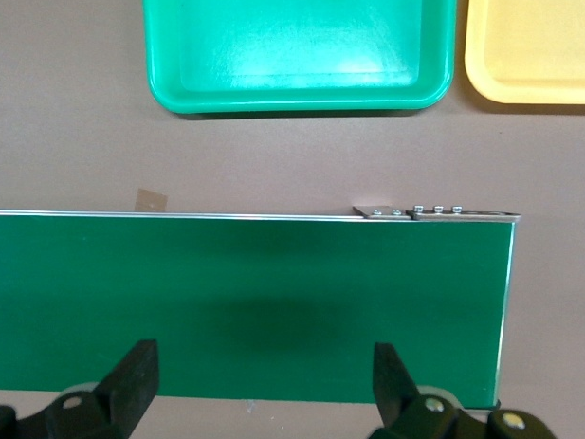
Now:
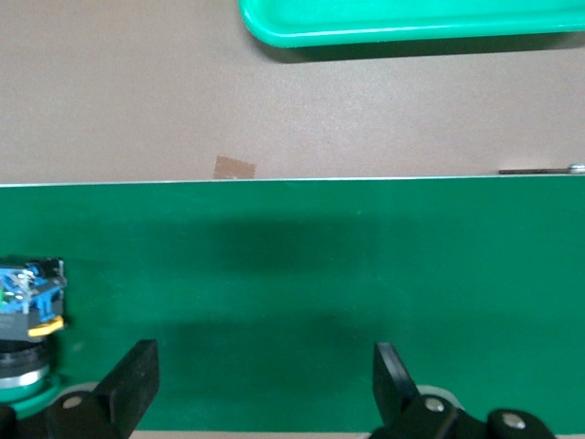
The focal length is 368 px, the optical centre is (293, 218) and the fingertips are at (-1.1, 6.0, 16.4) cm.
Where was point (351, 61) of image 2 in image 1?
[238, 120]
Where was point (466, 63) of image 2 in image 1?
[325, 124]
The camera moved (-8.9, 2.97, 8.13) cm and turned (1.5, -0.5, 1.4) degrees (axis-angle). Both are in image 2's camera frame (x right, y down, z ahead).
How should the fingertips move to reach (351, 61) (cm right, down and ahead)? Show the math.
Same point in image 1: (238, 120)
Lens distortion: small
Corrected for the turn = (238, 120) rotated by (-1.5, 0.5, -1.4) degrees = (239, 132)
Disparity in x = 239 - 351 = -112 px
Pixels from centre = 239 - 293 = -54 px
Depth = (focal length * move right - pixels from centre * move ahead) / disparity = (368 * (-8.9) - (-54) * 8.13) / (-112) = (-3275.2 - (-439.02)) / (-112) = -2836.18 / (-112) = 25.3 cm
Right of the camera: about 4.0 cm
Down from the camera: about -11.0 cm
From the fingertips = (right, down, depth) - fingertips = (4.0, -11.0, 25.3) - (-1.1, 6.0, 16.4) = (5.1, -17.0, 8.9) cm
Would closing now pinch that exact spot? no
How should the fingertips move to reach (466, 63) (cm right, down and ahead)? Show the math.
Same point in image 1: (325, 124)
Lens distortion: small
Corrected for the turn = (325, 124) rotated by (-1.5, 0.5, -1.4) degrees = (326, 133)
Disparity in x = 326 - 466 = -140 px
Pixels from centre = 326 - 293 = 33 px
Depth = (focal length * move right - pixels from centre * move ahead) / disparity = (368 * (-8.9) - 33 * 8.13) / (-140) = (-3275.2 - 268.29) / (-140) = -3543.49 / (-140) = 25.3 cm
Right of the camera: about 12.1 cm
Down from the camera: about -10.9 cm
From the fingertips = (right, down, depth) - fingertips = (12.1, -10.9, 25.3) - (-1.1, 6.0, 16.4) = (13.2, -16.9, 8.9) cm
Would closing now pinch that exact spot? no
